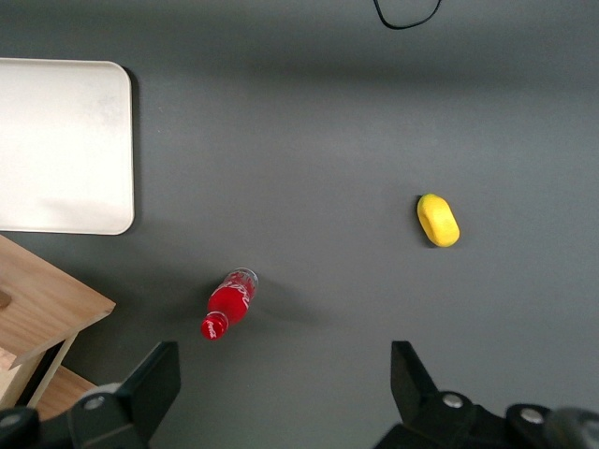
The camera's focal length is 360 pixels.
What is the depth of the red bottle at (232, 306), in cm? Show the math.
Real span ≈ 4.9 cm
Opposite edges: (214, 293), (244, 315)
Apparent span = √((244 − 214)² + (315 − 293)²) = 37 px
Distance from the camera = focal length × real span ÷ apparent span = 360 × 4.9 ÷ 37 = 47.7 cm
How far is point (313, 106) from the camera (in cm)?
56.1
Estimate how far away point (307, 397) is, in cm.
62.4
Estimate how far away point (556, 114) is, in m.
0.56
